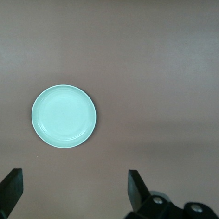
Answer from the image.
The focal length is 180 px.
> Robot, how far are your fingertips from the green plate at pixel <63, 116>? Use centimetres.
41.5 cm
